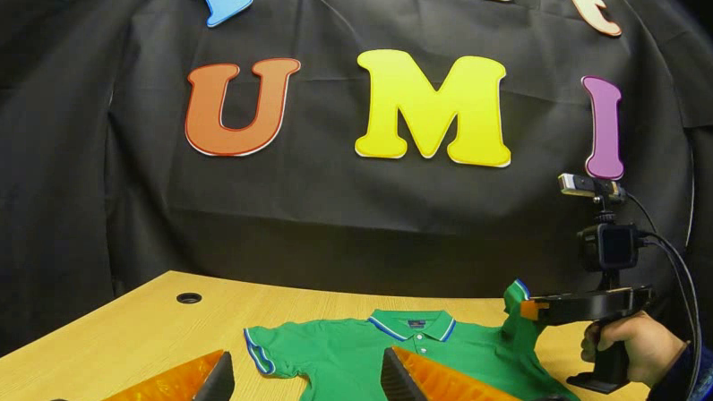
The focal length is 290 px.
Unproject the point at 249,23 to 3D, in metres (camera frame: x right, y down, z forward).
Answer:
(-0.270, -0.579, 0.628)

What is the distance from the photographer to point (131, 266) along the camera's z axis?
2.069 ft

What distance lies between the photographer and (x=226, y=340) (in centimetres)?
37.7

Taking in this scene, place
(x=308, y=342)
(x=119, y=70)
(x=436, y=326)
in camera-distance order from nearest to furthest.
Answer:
(x=308, y=342) → (x=436, y=326) → (x=119, y=70)

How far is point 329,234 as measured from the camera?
0.617m

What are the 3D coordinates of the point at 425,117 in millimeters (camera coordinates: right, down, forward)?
(155, -205, 594)

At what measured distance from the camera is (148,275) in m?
0.637

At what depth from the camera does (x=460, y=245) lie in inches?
23.57

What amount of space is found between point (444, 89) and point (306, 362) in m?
0.651

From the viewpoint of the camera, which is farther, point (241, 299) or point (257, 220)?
point (257, 220)

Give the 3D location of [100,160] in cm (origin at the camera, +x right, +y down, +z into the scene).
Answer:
(-73.5, -15.7, 58.9)

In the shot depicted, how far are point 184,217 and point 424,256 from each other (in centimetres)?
58.6

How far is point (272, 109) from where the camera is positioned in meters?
0.634

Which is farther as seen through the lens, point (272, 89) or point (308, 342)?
point (272, 89)

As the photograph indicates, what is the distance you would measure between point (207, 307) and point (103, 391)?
0.300 meters

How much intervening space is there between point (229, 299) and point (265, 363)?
25.0 cm

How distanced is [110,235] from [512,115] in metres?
1.129

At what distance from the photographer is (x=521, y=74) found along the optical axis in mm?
552

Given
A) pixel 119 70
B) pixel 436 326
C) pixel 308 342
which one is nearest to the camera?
pixel 308 342

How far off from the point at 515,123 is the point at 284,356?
68.5 cm

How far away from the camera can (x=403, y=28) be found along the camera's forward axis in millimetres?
597

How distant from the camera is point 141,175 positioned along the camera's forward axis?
62.0cm

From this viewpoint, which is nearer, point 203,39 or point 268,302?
point 268,302
